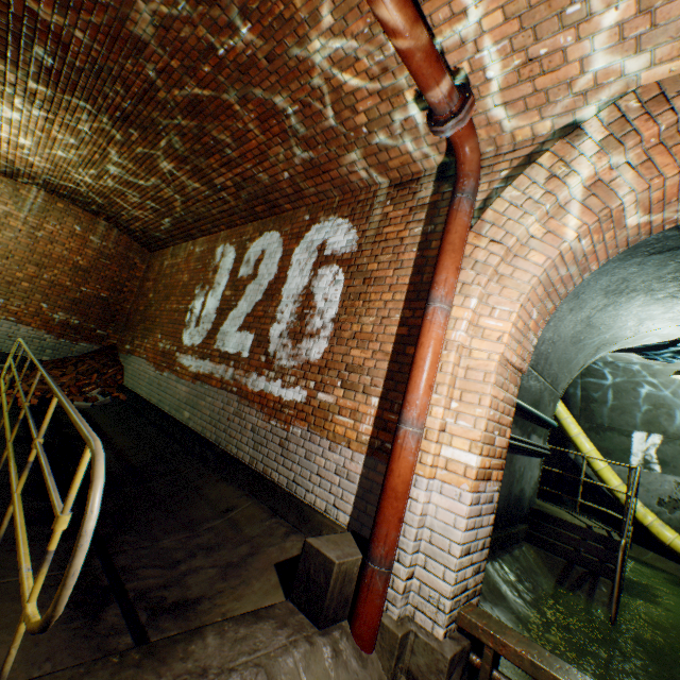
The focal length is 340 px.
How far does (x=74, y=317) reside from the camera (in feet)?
30.1

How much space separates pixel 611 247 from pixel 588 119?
1.02m

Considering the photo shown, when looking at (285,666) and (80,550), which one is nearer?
(80,550)

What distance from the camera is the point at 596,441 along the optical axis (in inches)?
392

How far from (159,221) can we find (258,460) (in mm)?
6582

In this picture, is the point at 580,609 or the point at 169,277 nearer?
the point at 580,609

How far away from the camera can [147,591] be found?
2453 mm

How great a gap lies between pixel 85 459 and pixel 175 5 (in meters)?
3.85

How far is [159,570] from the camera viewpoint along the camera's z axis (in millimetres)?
2711

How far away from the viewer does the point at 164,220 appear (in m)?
7.84

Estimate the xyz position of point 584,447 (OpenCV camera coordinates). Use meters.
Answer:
(6.69, 2.94, 9.28)

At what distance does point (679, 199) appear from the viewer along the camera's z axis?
251cm

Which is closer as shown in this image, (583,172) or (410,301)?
(583,172)

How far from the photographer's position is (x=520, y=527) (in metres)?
5.77

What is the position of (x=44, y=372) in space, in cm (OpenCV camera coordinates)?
(-275, 30, 316)

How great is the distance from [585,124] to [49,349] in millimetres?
11473

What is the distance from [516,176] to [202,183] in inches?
196

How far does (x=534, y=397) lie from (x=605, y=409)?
6028 millimetres

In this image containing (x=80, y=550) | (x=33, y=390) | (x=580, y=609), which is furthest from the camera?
(x=580, y=609)

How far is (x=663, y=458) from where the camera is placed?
8.80 meters

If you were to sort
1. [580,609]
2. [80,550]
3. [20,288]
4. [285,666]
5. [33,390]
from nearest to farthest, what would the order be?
[80,550], [285,666], [33,390], [580,609], [20,288]

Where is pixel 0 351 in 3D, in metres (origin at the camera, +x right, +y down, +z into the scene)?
(-8.18, 0.27, 8.20)

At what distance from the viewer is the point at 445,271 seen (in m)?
2.79
